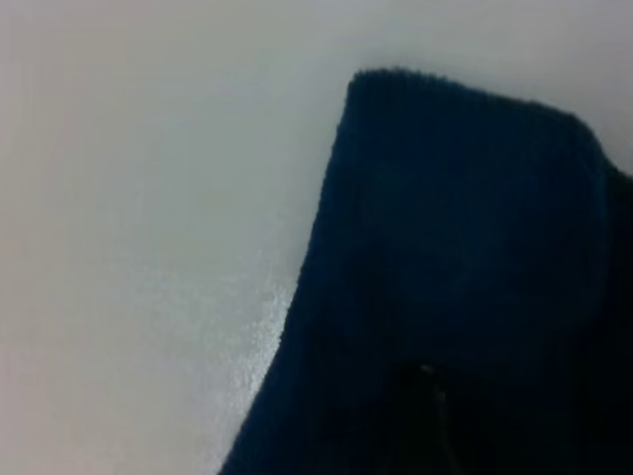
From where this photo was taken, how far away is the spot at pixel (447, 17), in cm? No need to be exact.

14 cm

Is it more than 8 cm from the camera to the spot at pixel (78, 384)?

yep

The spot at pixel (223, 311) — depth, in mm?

136 mm

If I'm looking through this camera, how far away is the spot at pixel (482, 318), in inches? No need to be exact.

5 in

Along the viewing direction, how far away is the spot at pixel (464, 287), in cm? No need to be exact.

12 cm

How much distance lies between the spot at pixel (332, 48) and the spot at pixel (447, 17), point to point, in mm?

28 mm

